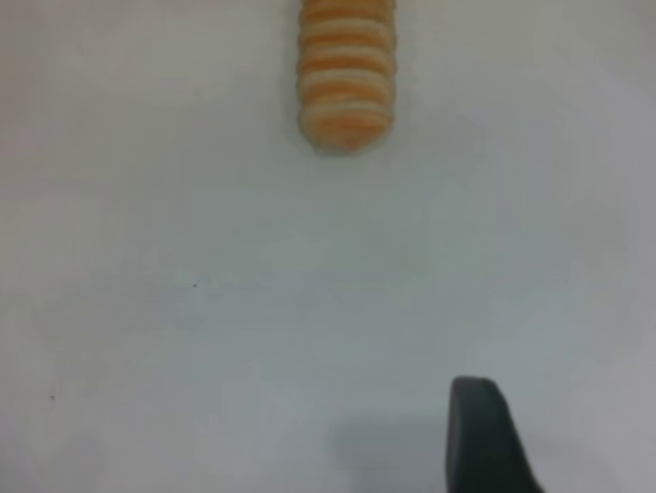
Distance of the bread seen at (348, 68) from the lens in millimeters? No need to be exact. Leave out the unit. 432
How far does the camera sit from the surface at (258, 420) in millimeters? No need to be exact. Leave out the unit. 403
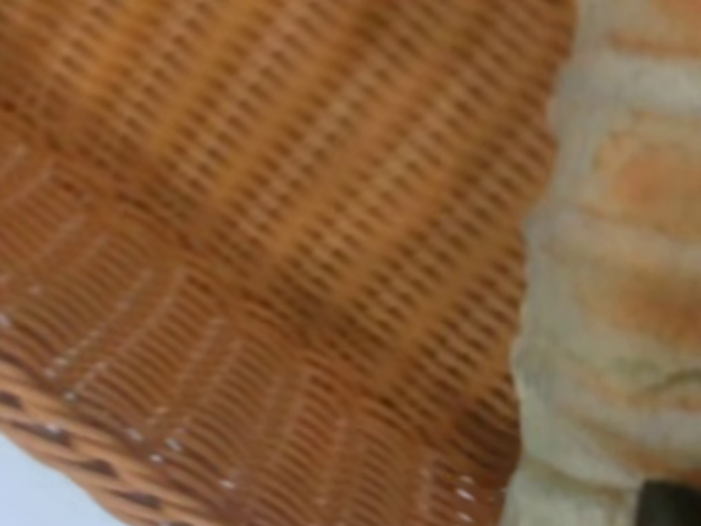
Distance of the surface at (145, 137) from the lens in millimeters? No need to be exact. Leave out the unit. 292
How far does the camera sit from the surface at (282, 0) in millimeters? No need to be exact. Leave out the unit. 286
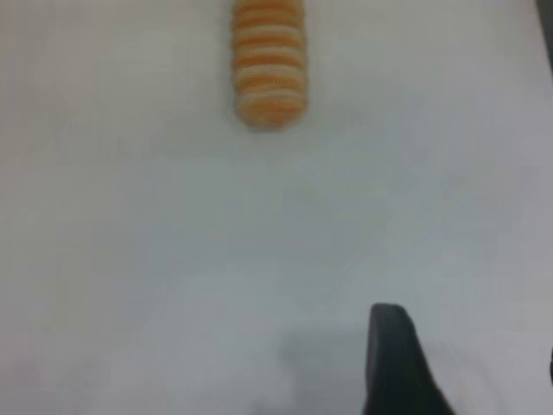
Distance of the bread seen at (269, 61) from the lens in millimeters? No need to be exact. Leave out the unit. 429
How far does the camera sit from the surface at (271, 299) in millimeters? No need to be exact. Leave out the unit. 414
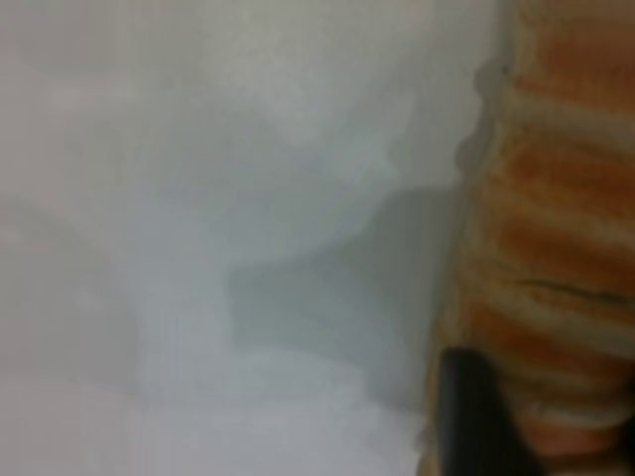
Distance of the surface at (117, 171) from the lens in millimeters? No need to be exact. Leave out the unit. 131
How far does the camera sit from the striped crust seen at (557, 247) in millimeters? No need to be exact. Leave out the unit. 117
